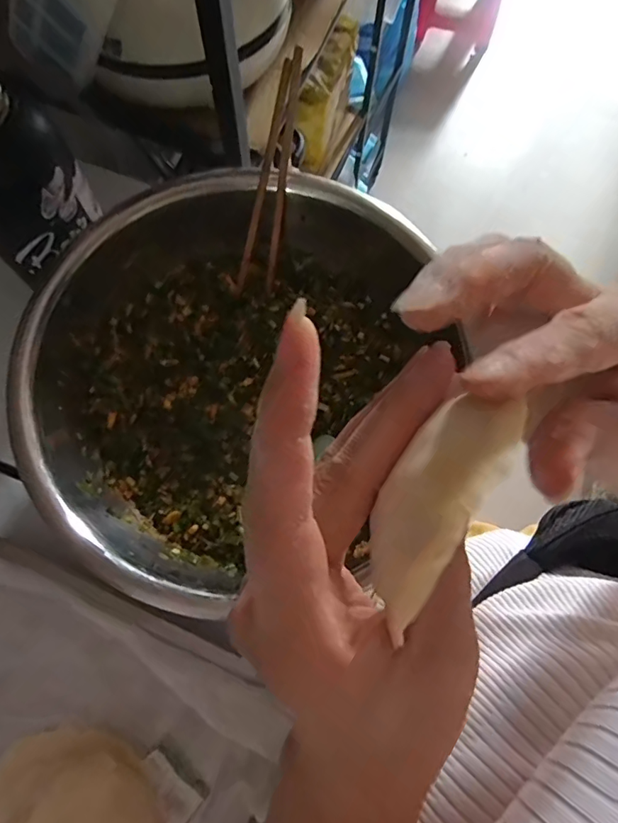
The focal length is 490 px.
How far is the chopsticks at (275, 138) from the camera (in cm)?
41.7
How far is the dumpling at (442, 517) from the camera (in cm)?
12.2
